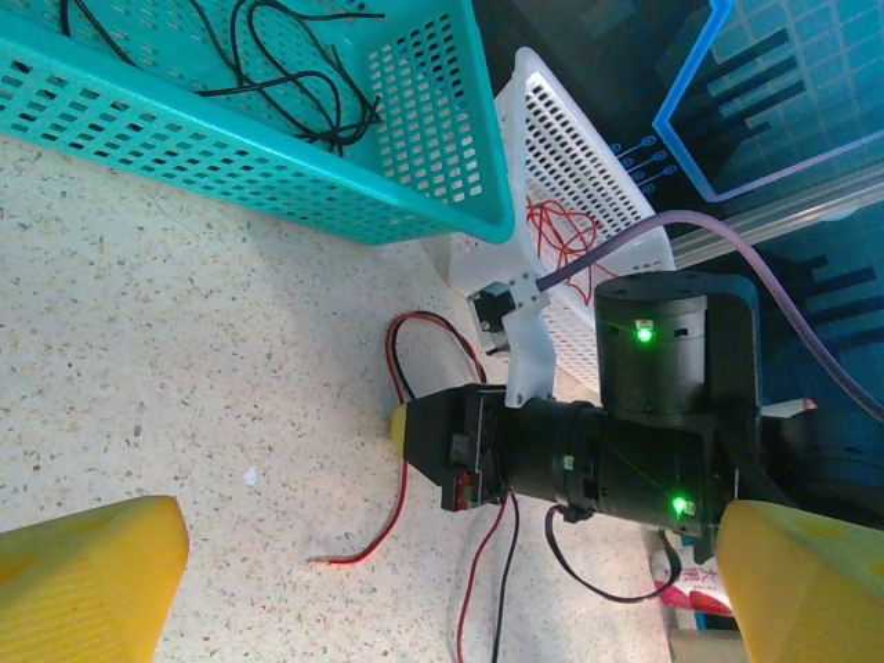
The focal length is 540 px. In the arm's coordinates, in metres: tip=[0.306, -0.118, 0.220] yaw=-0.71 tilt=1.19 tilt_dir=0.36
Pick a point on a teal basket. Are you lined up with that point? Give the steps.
Teal basket: pixel (424, 176)
Going straight down, the gripper lands at: (50, 569)
Gap right in the image ≈ 0.147 m
Gap up in the image ≈ 0.281 m
Image right, in the arm's axes = (cos(yaw), sin(yaw)) = (cos(-0.71), sin(-0.71)) = (0.758, -0.652)
Image up, in the arm's axes = (-sin(yaw), cos(yaw)) = (0.652, 0.758)
Move = gap right · image right + gap up · image up = 0.147 · (0.758, -0.652) + 0.281 · (0.652, 0.758) = (0.295, 0.117) m
Target = tip + move = (0.306, -0.118) + (0.295, 0.117) = (0.601, -0.001) m
Length of the move = √(0.295² + 0.117²) = 0.317 m
Lined up (within 0.02 m)? 0.317 ≥ 0.02, so no
